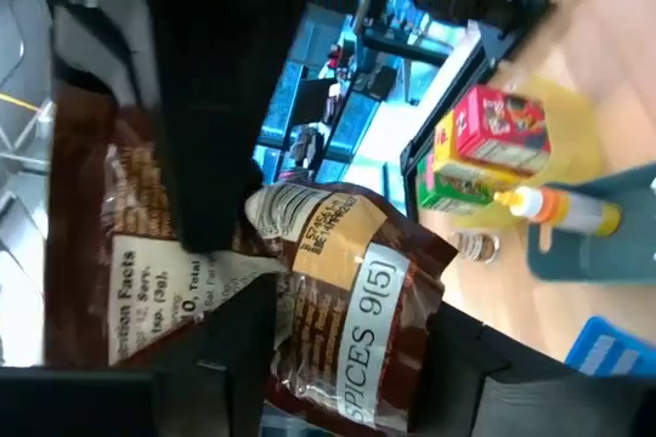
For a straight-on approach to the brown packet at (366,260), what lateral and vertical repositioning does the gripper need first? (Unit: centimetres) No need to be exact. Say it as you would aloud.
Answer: one centimetre right; two centimetres up
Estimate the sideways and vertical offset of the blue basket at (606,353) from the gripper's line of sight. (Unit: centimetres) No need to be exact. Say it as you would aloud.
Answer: twenty-six centimetres right; sixteen centimetres down
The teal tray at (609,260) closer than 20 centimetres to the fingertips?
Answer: no
